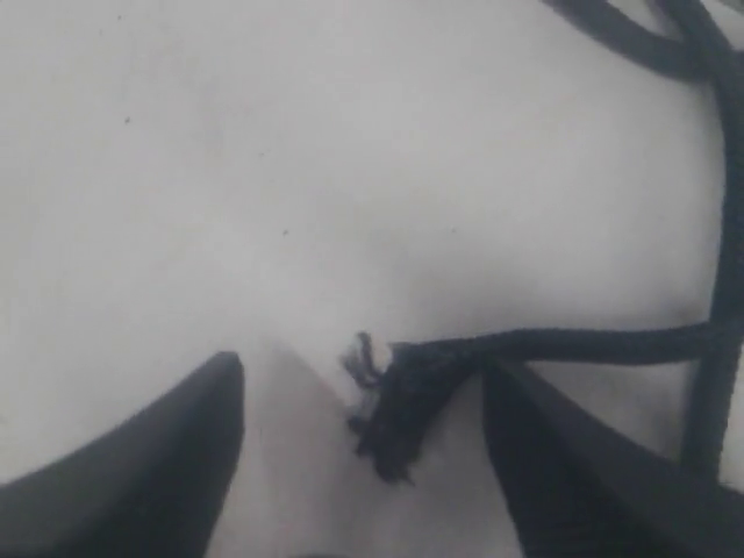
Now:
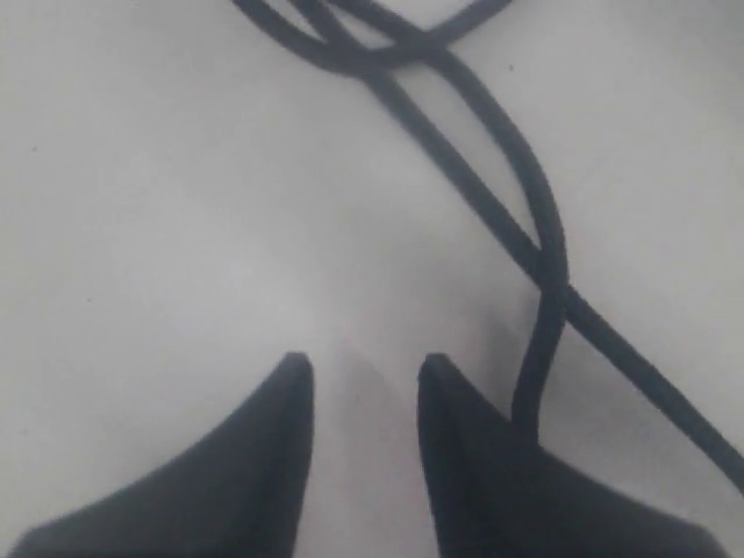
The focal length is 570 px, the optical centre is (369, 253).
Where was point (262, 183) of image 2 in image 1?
[555, 234]
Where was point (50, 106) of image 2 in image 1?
[260, 157]
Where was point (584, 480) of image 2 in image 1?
on the gripper
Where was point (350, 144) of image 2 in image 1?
[679, 170]
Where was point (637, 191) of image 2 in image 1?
out of view
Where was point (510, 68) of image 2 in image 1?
out of view
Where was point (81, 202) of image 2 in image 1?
[316, 277]
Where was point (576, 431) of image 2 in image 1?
out of view
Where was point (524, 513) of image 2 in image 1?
on the gripper
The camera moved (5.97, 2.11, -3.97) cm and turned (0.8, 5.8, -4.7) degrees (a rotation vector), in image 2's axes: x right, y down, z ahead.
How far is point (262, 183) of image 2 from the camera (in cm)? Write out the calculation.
In image 1: (555, 234)
Lens distortion: small
Without the rotation = (555, 234) rotated by (-0.8, -5.8, 4.7) degrees = (494, 255)
Shift in x = 494 − 262 = 232 px
Pixels from centre = 494 − 369 = 125 px
Depth = (focal length × move right − pixels from centre × move ahead) / shift = (570 × 5.97 − 125 × (-3.97)) / 232 = (3402.9 − (-496.25)) / 232 = 3899.15 / 232 = 16.8 cm
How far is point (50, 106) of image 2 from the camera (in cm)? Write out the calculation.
In image 1: (260, 157)
Lens distortion: small
Without the rotation = (260, 157) rotated by (-0.8, -5.8, 4.7) degrees = (207, 152)
Shift in x = 207 − 50 = 157 px
Pixels from centre = 207 − 369 = -162 px
Depth = (focal length × move right − pixels from centre × move ahead) / shift = (570 × 5.97 − (-162) × (-3.97)) / 157 = (3402.9 − 643.14) / 157 = 2759.76 / 157 = 17.6 cm
